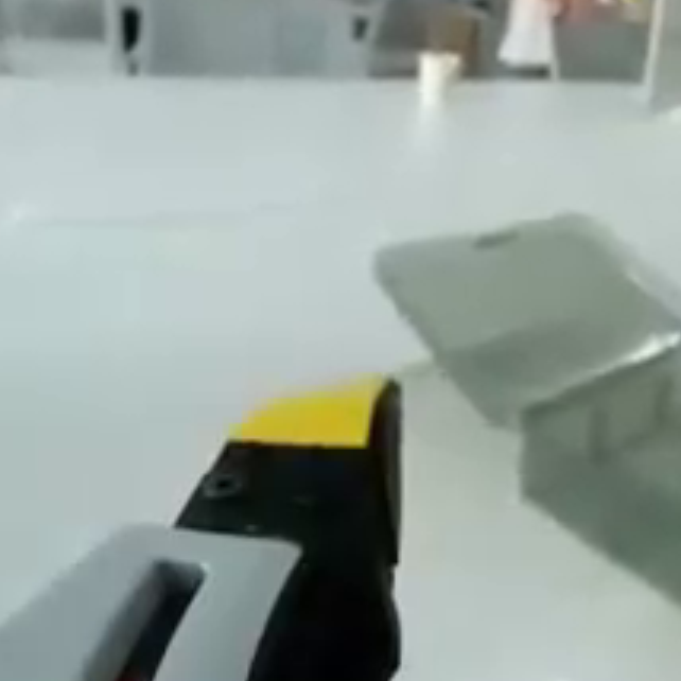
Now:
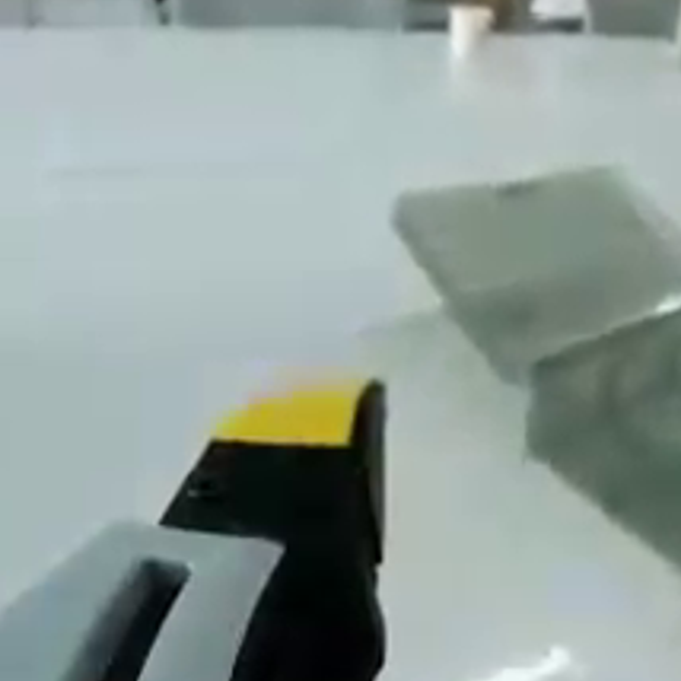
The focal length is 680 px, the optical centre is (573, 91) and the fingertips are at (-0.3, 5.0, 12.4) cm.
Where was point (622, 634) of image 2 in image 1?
[624, 671]
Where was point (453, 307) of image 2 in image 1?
[439, 357]
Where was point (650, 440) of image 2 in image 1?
[642, 482]
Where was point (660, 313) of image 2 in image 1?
[645, 356]
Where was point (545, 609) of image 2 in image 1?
[548, 645]
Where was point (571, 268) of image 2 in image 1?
[554, 317]
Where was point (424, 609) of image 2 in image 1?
[428, 651]
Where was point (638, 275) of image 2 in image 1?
[620, 320]
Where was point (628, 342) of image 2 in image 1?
[615, 386]
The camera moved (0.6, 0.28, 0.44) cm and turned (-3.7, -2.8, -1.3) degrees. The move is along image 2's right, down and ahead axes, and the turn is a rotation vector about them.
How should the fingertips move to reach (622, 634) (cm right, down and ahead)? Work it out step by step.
Match in image 1: (624, 671)
Lens distortion: too large to triangulate
Depth by eye ≈ 17.8 cm
Right of the camera ≈ 1.7 cm
Down from the camera ≈ 18.8 cm
Offset = (right, down, depth) - fingertips = (1.7, 18.8, 17.8) - (-0.3, 5.0, 12.4) = (2.0, 13.8, 5.4) cm
Between the fingers? no
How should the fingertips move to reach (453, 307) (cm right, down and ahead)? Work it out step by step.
Match in image 1: (439, 357)
Lens distortion: too large to triangulate
Depth by eye ≈ 29.4 cm
Right of the camera ≈ -5.4 cm
Down from the camera ≈ 9.8 cm
Offset = (right, down, depth) - fingertips = (-5.4, 9.8, 29.4) - (-0.3, 5.0, 12.4) = (-5.1, 4.8, 17.0) cm
Between the fingers? no
